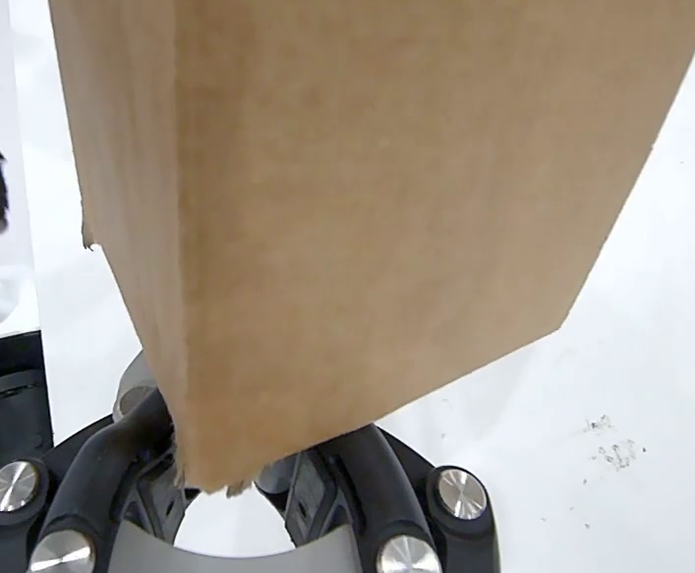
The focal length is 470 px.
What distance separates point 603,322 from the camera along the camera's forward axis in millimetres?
254

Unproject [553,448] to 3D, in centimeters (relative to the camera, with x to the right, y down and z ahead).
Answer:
(9.3, 7.6, 24.3)

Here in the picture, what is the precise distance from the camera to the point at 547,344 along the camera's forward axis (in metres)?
0.26

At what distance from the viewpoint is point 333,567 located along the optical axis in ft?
0.21

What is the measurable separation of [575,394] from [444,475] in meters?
0.19

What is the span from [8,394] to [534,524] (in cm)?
71.8

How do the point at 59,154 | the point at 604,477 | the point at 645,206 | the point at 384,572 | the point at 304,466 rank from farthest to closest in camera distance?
1. the point at 59,154
2. the point at 645,206
3. the point at 604,477
4. the point at 304,466
5. the point at 384,572

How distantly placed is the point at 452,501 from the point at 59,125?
358 millimetres

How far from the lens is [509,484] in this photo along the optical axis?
241 mm

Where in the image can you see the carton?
[381, 63]

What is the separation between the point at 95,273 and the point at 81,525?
259mm

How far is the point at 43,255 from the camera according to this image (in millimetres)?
286

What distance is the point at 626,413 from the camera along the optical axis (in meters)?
0.24

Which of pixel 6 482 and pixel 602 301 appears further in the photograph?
pixel 602 301

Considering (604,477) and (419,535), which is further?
(604,477)

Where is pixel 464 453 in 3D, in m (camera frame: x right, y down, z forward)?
(0.052, 0.081, 0.246)

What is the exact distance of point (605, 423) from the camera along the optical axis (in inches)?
9.62

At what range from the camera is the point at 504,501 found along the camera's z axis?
0.788 feet
